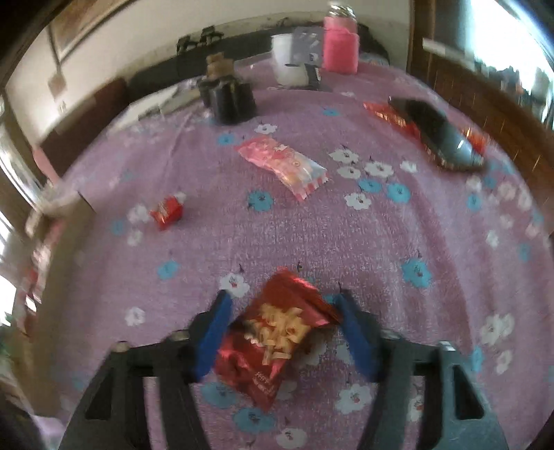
### Of the two, the small red packet at (166, 213) and the surface at (157, 167), which is closest to the camera? Reply in plain English.
In the comparison between the small red packet at (166, 213) and the surface at (157, 167), the closer to the camera is the small red packet at (166, 213).

### Estimate how far from the lens the dark phone at (440, 135) is. In centimeters, please. Reply in plain English.
Relative to the camera, the dark phone at (440, 135) sits at a depth of 18.6 cm.

### Let me know the depth of the surface at (293, 63). In centimeters, please. Reply in plain English.
The distance between the lens and the surface at (293, 63) is 25.8 cm.

### Are the camera and the white cup at (287, 58) more than 40 cm apart? (Y/N)
N

### What's the distance from my viewpoint to the pink packet at (282, 166)? In centimeters, please. Reply in plain English.
The distance between the lens and the pink packet at (282, 166) is 17.0 cm.

### Distance from the small red packet at (166, 213) to the white cup at (287, 58)? In centimeters, please. Reply in plain English.
Measured point to point, the white cup at (287, 58) and the small red packet at (166, 213) are 31.0 cm apart.

### For this image, is the red foil snack bag at (277, 332) less than 15 cm away from the camera? (Y/N)
Y

### What's the depth to the dark holder at (230, 97)? In centimeters, please. Reply in plain English.
The camera depth at the dark holder at (230, 97) is 21.7 cm.

